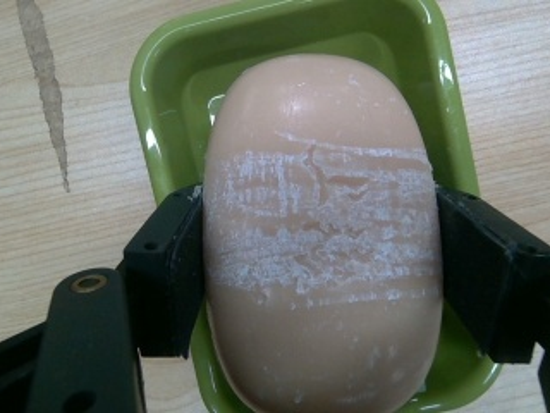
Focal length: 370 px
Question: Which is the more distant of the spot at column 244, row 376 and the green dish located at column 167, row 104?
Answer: My answer is the green dish located at column 167, row 104.

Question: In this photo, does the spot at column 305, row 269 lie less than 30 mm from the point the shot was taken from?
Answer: no

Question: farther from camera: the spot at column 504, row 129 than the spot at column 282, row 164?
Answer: yes

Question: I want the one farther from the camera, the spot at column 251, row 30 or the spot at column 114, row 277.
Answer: The spot at column 251, row 30 is more distant.

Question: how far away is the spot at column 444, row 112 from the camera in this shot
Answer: Close to 103 mm.

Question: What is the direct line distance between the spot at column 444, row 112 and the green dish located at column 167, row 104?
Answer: About 83 mm apart.

